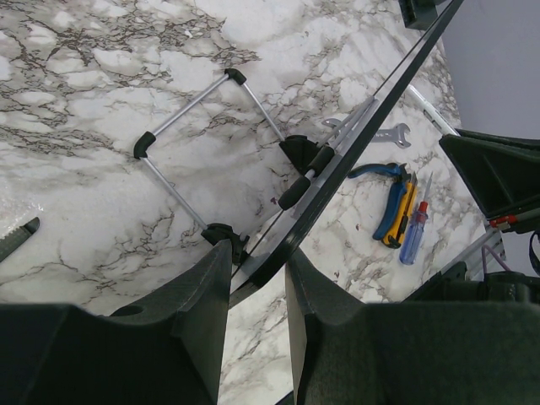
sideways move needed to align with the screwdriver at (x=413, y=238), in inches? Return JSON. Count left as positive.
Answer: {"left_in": -9.2}
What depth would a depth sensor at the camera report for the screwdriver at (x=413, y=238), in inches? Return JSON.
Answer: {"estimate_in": 20.8}
